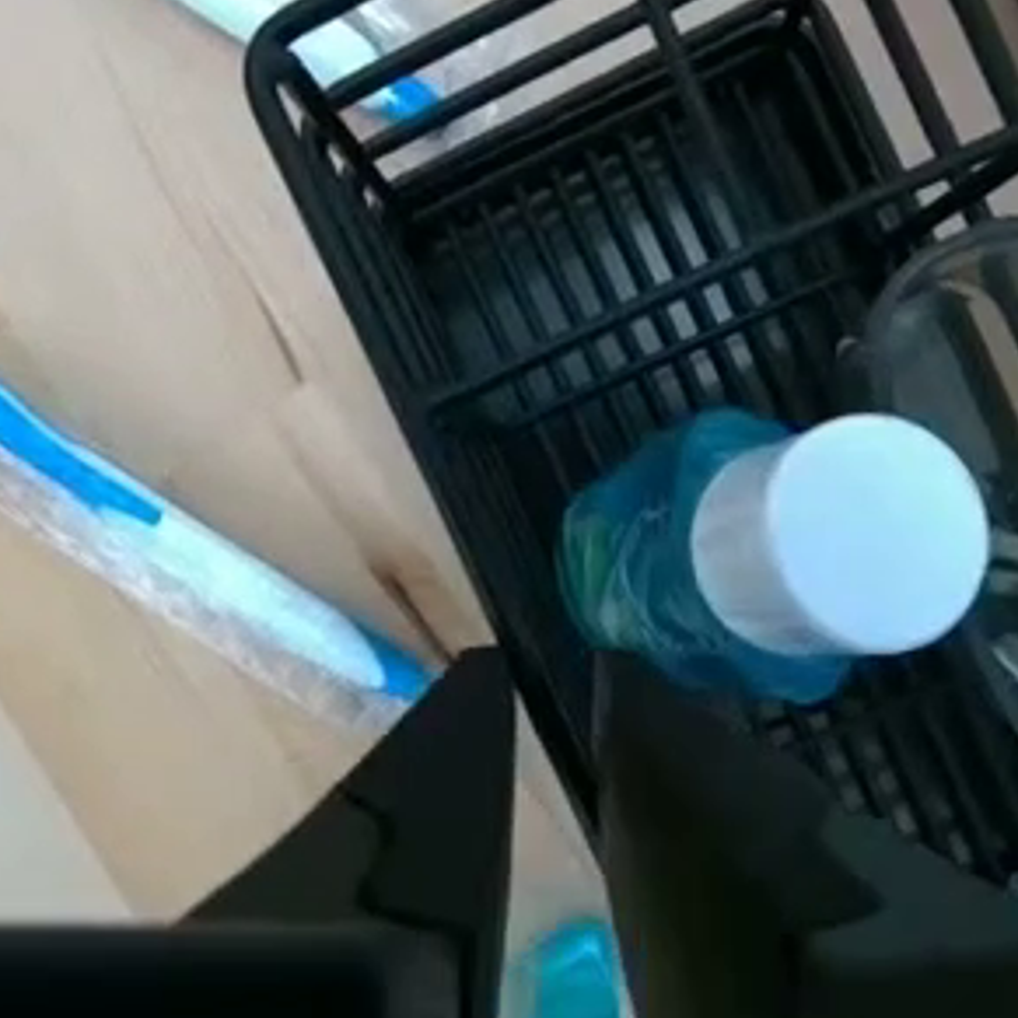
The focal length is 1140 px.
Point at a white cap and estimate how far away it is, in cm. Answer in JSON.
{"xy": [837, 515], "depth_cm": 10.4}
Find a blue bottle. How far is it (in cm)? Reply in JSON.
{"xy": [774, 550], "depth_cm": 10.5}
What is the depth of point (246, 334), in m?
0.21
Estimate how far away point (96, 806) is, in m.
0.22
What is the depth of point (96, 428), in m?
0.22
